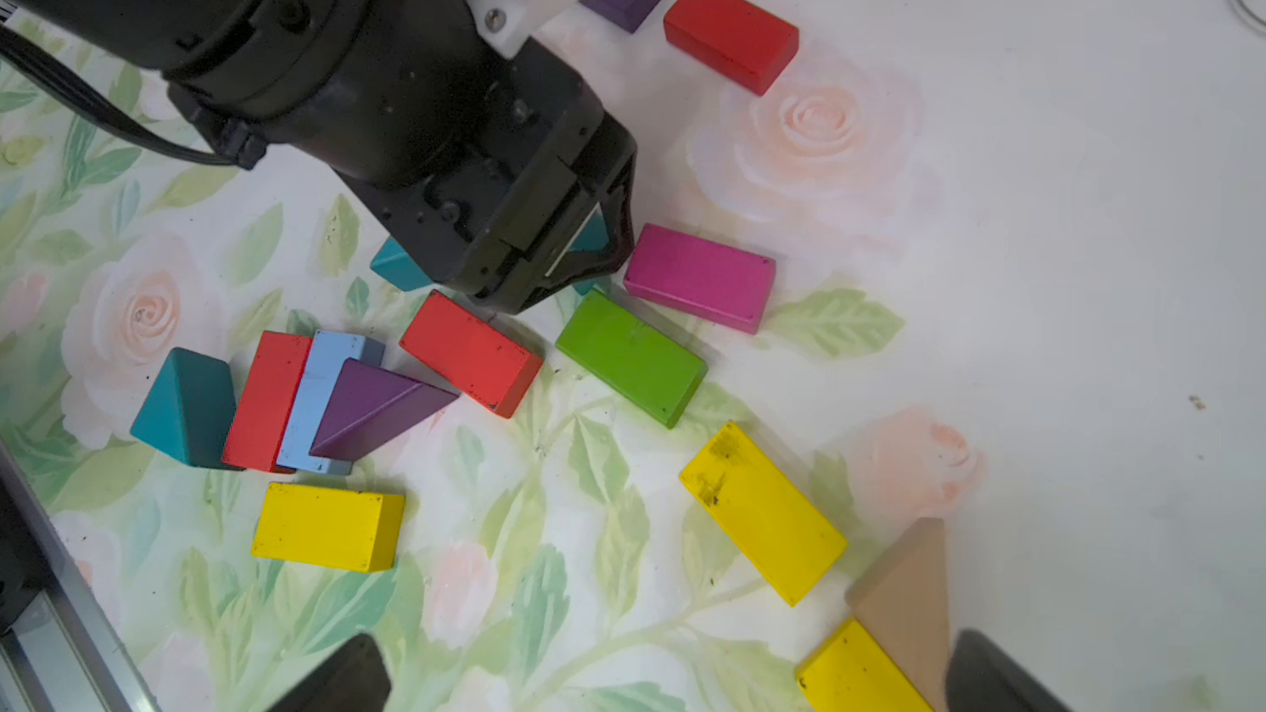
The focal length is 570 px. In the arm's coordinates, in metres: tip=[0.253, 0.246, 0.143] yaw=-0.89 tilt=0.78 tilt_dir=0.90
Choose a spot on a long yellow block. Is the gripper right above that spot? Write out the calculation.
Long yellow block: pixel (764, 509)
Going straight down, the gripper lands at: (737, 577)
Offset right in the picture ≈ 0.011 m
Offset up in the picture ≈ 0.023 m
Picture right, in the arm's axes = (cos(yaw), sin(yaw)) = (cos(-0.89), sin(-0.89)) = (0.629, -0.777)
Picture up, in the arm's axes = (-sin(yaw), cos(yaw)) = (0.777, 0.629)
Move = offset right × picture right + offset up × picture up = 0.011 × (0.629, -0.777) + 0.023 × (0.777, 0.629) = (0.025, 0.006) m
Goal = tip + move = (0.253, 0.246) + (0.025, 0.006) = (0.278, 0.252) m
Length of the move = √(0.025² + 0.006²) = 0.026 m
Lined up (within 0.02 m)? 0.026 ≥ 0.02, so no
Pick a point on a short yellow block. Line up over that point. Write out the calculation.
Short yellow block: pixel (327, 528)
Going straight down, the gripper lands at: (737, 577)
Offset right in the picture ≈ -0.172 m
Offset up in the picture ≈ 0.016 m
Picture right, in the arm's axes = (cos(yaw), sin(yaw)) = (cos(-0.89), sin(-0.89)) = (0.629, -0.777)
Picture up, in the arm's axes = (-sin(yaw), cos(yaw)) = (0.777, 0.629)
Move = offset right × picture right + offset up × picture up = -0.172 × (0.629, -0.777) + 0.016 × (0.777, 0.629) = (-0.096, 0.144) m
Goal = tip + move = (0.253, 0.246) + (-0.096, 0.144) = (0.157, 0.390) m
Length of the move = √((-0.096)² + 0.144²) = 0.173 m
Lined up to begin with (within 0.02 m)? 0.173 ≥ 0.02, so no
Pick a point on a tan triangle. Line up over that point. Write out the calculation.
Tan triangle: pixel (908, 602)
Going straight down, the gripper lands at: (737, 577)
Offset right in the picture ≈ 0.056 m
Offset up in the picture ≈ -0.003 m
Picture right, in the arm's axes = (cos(yaw), sin(yaw)) = (cos(-0.89), sin(-0.89)) = (0.629, -0.777)
Picture up, in the arm's axes = (-sin(yaw), cos(yaw)) = (0.777, 0.629)
Move = offset right × picture right + offset up × picture up = 0.056 × (0.629, -0.777) + (-0.003) × (0.777, 0.629) = (0.033, -0.045) m
Goal = tip + move = (0.253, 0.246) + (0.033, -0.045) = (0.286, 0.201) m
Length of the move = √(0.033² + (-0.045)²) = 0.056 m
Lined up to begin with (within 0.02 m)? 0.056 ≥ 0.02, so no
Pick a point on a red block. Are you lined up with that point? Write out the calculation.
Red block: pixel (265, 399)
Going straight down, the gripper lands at: (737, 577)
Offset right in the picture ≈ -0.214 m
Offset up in the picture ≈ 0.068 m
Picture right, in the arm's axes = (cos(yaw), sin(yaw)) = (cos(-0.89), sin(-0.89)) = (0.629, -0.777)
Picture up, in the arm's axes = (-sin(yaw), cos(yaw)) = (0.777, 0.629)
Move = offset right × picture right + offset up × picture up = -0.214 × (0.629, -0.777) + 0.068 × (0.777, 0.629) = (-0.082, 0.209) m
Goal = tip + move = (0.253, 0.246) + (-0.082, 0.209) = (0.171, 0.455) m
Length of the move = √((-0.082)² + 0.209²) = 0.225 m
Lined up (within 0.02 m)? 0.225 ≥ 0.02, so no
